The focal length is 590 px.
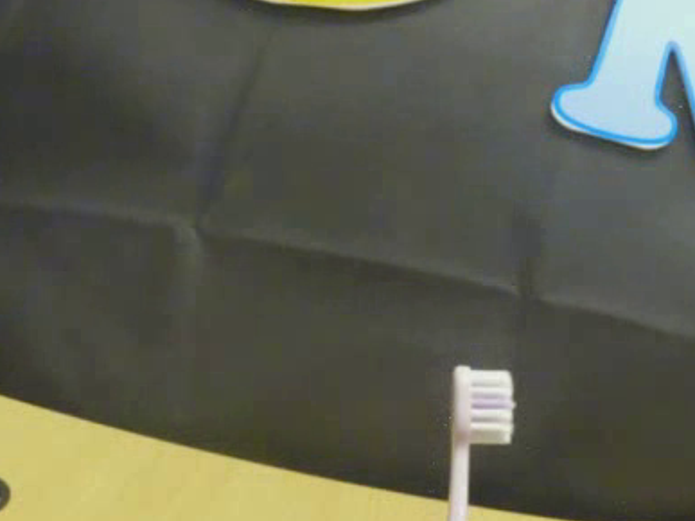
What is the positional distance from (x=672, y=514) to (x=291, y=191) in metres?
0.587

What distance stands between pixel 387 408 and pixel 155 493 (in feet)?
0.844

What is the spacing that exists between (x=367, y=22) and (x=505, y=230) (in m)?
0.282

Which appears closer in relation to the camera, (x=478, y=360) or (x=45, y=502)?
(x=45, y=502)

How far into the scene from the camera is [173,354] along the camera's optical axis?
58.3cm

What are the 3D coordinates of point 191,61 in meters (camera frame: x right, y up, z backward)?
(-0.170, 0.245, -0.566)

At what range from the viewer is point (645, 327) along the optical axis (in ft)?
1.717

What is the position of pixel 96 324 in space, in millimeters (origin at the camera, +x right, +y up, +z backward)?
(-277, -62, -588)

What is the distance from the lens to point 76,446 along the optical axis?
0.445 meters

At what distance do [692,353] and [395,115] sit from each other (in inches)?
16.12

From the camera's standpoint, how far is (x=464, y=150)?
1.779 ft

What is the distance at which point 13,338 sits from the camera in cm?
59.5

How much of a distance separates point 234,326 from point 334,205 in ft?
0.548

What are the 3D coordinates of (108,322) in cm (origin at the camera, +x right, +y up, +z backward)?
(-26.0, -6.1, -58.8)

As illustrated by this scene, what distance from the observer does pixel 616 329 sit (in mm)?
527

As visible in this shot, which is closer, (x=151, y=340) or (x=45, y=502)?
(x=45, y=502)

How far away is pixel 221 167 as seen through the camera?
568 millimetres

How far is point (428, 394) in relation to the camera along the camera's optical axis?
1.818ft

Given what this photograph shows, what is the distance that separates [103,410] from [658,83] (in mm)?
707

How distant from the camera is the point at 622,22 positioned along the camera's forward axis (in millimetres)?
510

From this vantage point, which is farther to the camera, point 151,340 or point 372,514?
point 151,340
